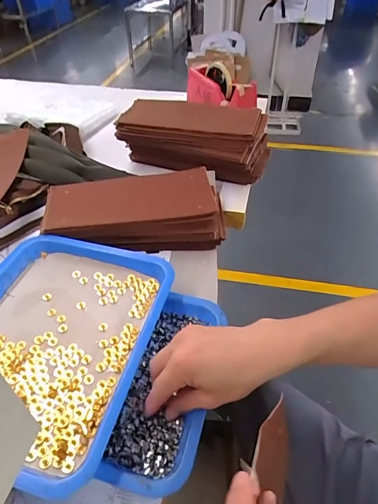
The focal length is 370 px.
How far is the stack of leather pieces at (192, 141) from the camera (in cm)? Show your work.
Edges: (115, 133), (268, 148)
True size ≈ 30.7 cm
Size in pixels = √((268 - 115)² + (148 - 133)²) = 154 px
Distance = focal length · true size / size in pixels = 370 · 30.7 / 154 = 73.8 cm
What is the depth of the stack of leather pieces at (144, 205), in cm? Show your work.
Edges: (40, 228), (221, 207)
True size ≈ 29.0 cm
Size in pixels = √((221 - 40)² + (228 - 207)²) = 182 px
Distance = focal length · true size / size in pixels = 370 · 29.0 / 182 = 59.0 cm
